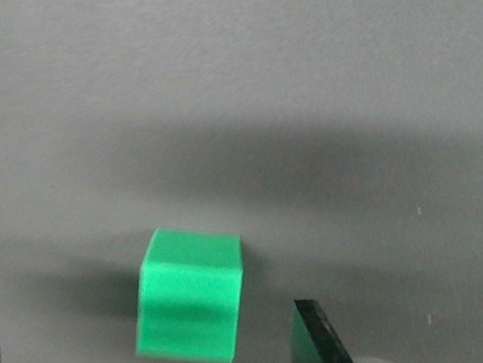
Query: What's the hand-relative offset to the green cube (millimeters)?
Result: 15 millimeters right, 18 millimeters up, 9 millimeters forward
